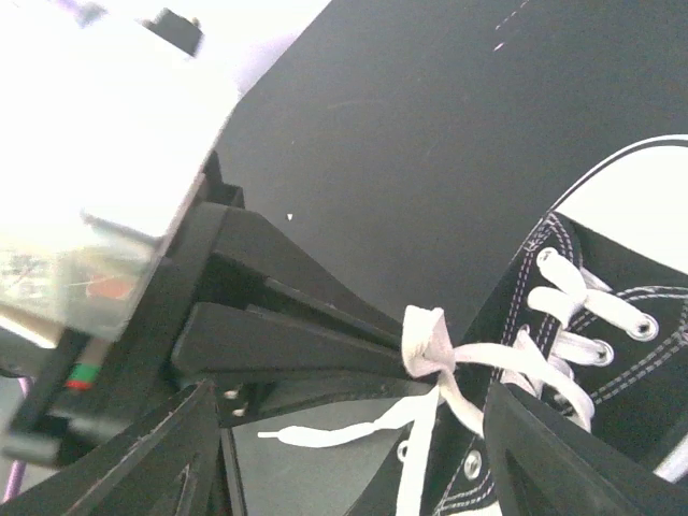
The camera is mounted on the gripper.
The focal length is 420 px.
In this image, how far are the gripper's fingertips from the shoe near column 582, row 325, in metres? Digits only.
0.105
